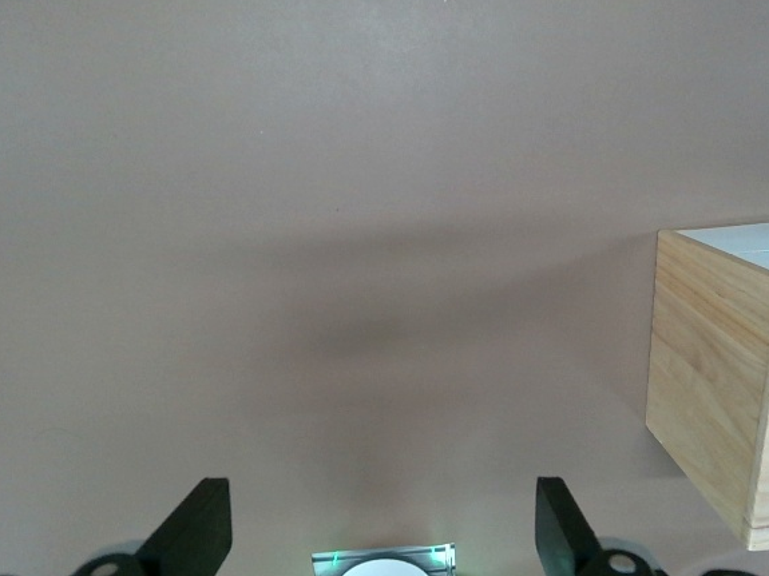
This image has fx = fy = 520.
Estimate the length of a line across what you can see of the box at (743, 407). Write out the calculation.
Physical span ≈ 31.1 cm
Edge pixels: (743, 226), (743, 540)
Apparent span = 540 - 226 = 314 px
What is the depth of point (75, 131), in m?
0.517
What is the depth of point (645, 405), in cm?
65.3
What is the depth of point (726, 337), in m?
0.475
